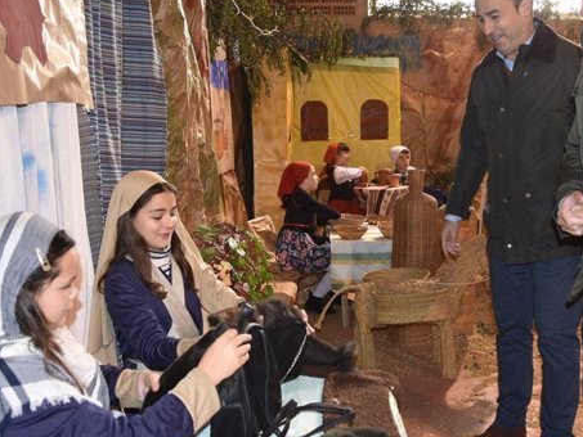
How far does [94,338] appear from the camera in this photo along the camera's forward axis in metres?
2.94

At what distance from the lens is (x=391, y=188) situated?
7112 mm

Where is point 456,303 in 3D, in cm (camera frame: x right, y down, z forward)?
(109, 57, 455)

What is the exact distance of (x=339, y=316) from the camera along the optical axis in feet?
20.6

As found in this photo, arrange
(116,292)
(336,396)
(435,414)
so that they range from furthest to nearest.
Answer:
(435,414), (116,292), (336,396)

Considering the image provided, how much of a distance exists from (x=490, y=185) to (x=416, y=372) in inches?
77.2

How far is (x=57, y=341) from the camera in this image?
1913 mm

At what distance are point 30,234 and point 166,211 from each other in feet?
3.68

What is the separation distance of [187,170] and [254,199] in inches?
225

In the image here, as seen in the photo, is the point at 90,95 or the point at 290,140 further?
the point at 290,140

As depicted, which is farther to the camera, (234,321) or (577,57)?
(577,57)

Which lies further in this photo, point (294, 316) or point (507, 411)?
point (507, 411)

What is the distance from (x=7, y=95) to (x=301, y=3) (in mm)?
10473

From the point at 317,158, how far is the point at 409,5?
9.73 ft

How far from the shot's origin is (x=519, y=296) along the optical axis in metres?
3.20

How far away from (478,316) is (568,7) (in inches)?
286

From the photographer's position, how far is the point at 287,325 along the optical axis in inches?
87.9

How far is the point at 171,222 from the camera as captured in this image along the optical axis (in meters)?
2.90

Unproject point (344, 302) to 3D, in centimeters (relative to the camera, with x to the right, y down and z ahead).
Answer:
(44, 71, 583)

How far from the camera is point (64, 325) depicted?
212cm

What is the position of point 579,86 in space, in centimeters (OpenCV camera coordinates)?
(99, -45, 234)

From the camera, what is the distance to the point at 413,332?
5188 mm

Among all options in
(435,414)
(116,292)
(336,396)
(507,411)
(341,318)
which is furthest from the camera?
(341,318)
